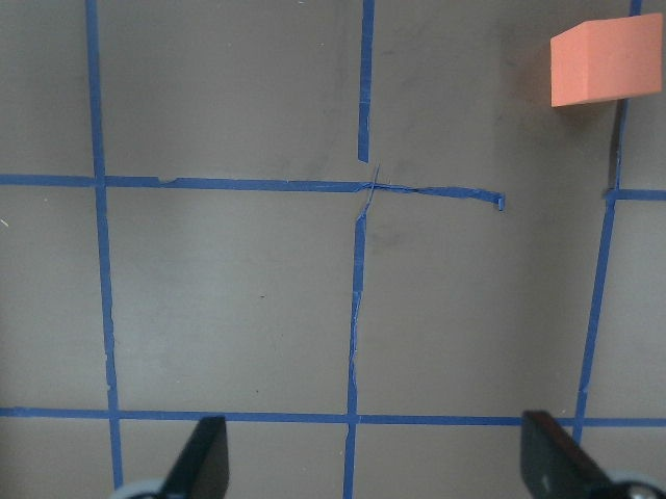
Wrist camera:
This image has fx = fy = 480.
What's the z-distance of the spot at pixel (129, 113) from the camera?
Approx. 43.8 centimeters

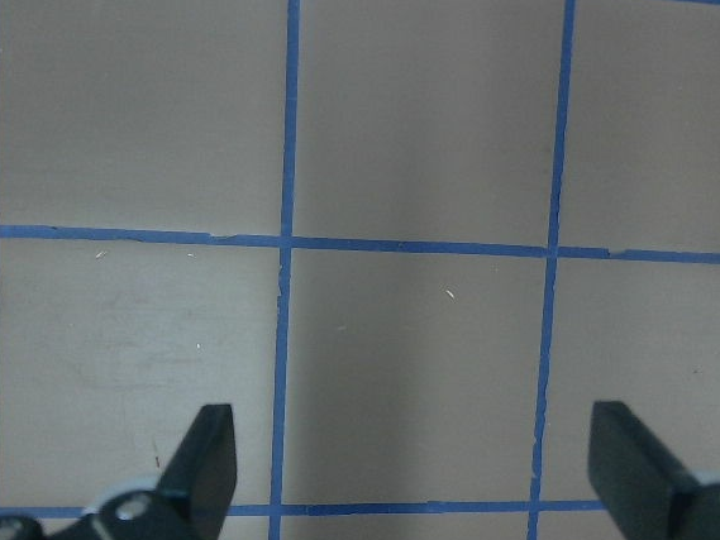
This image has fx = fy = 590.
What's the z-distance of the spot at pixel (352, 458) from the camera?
Approx. 53.3 centimeters

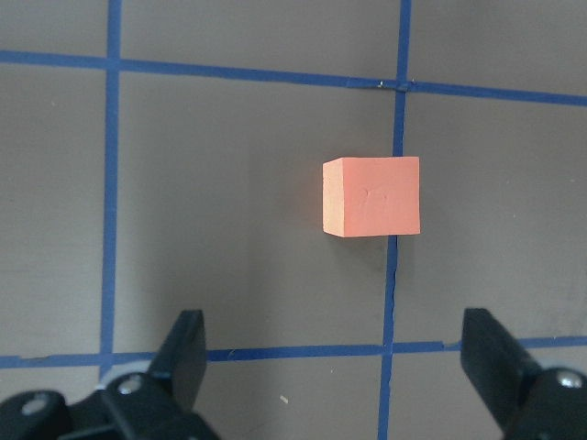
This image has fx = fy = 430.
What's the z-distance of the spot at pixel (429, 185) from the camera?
Approx. 39.4 centimeters

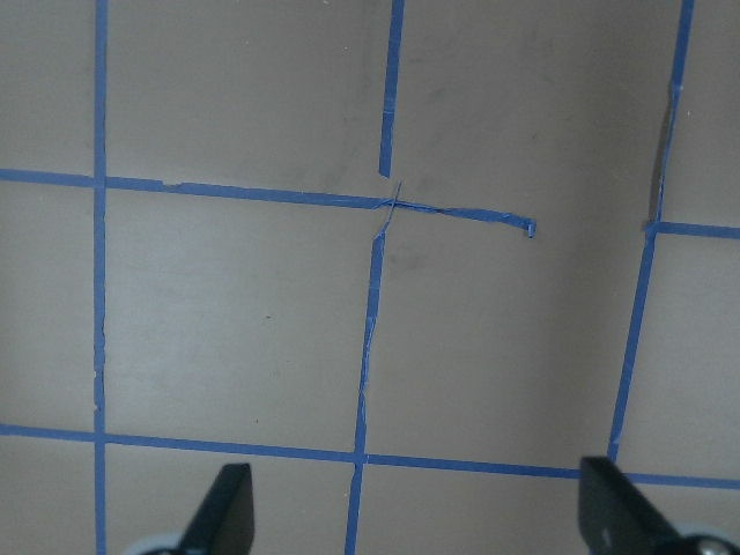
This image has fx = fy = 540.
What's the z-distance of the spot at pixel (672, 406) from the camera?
Approx. 49.8 centimeters

